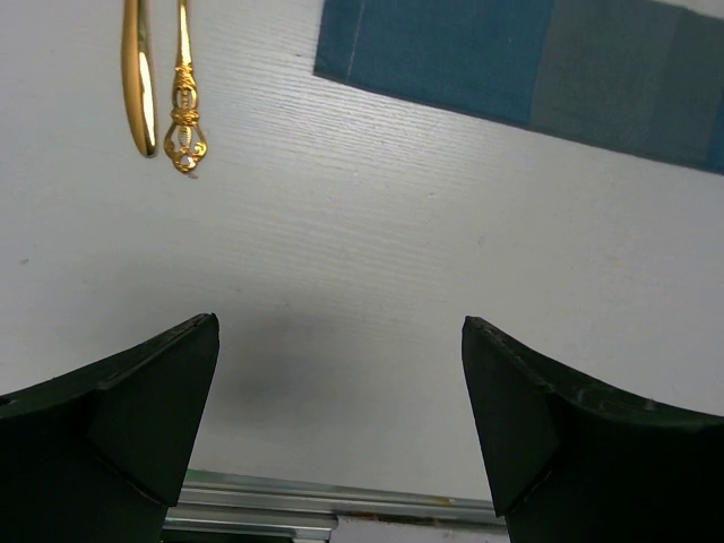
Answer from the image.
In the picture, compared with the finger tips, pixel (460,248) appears higher.
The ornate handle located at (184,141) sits 19.2 centimetres from the gripper's fingertips.
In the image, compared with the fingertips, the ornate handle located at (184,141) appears higher.
